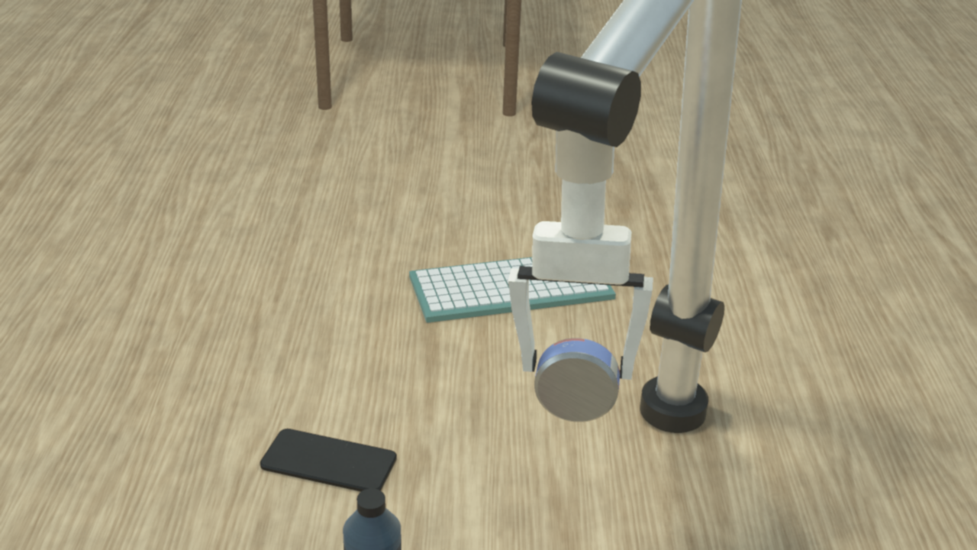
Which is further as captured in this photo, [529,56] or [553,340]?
[529,56]

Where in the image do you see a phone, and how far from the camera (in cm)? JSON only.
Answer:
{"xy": [328, 461], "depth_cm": 141.6}

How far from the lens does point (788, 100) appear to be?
7.971 feet

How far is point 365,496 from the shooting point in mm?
1173

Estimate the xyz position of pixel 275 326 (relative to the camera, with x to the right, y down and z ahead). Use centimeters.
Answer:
(-31.6, 7.6, 166.8)

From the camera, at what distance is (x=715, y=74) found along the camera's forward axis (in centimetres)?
118.2

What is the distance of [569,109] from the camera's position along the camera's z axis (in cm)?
96.9

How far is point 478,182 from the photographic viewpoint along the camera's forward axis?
206.7cm

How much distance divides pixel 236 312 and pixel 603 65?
897 mm

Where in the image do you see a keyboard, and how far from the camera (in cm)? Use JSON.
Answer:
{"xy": [491, 290], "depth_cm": 173.8}

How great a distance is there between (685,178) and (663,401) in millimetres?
351

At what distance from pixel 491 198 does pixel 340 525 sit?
0.828 m

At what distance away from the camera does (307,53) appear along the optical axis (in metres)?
2.561

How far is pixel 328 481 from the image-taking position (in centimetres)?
138.7

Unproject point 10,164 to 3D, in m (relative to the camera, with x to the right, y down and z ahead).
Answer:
(-0.878, -0.202, 2.067)

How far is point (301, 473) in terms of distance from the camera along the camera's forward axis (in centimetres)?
139.6

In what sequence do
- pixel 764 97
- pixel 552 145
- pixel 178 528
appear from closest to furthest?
pixel 178 528 → pixel 552 145 → pixel 764 97

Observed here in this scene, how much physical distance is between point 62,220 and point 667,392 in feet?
3.522

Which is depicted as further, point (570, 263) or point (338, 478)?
point (338, 478)
